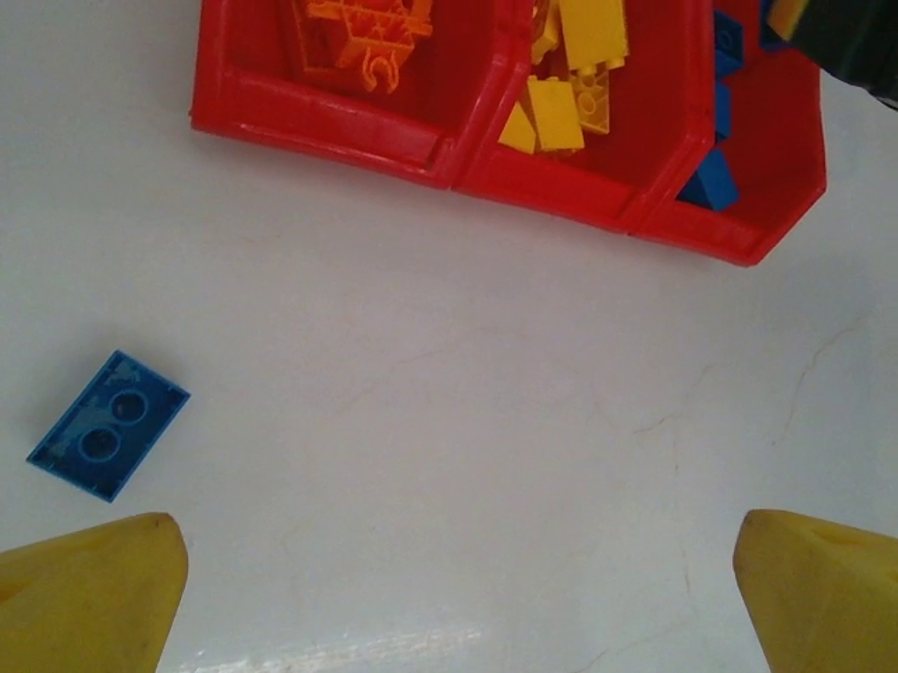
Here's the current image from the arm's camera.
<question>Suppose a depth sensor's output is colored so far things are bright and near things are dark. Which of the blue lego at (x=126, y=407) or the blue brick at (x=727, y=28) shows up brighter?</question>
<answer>The blue brick</answer>
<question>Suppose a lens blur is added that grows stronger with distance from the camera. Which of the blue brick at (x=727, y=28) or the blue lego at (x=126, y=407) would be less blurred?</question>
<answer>The blue lego</answer>
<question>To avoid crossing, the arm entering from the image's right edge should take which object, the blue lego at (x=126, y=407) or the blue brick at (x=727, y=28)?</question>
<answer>The blue brick</answer>
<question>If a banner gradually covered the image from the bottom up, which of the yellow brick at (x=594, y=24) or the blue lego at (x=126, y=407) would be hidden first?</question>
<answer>The blue lego</answer>
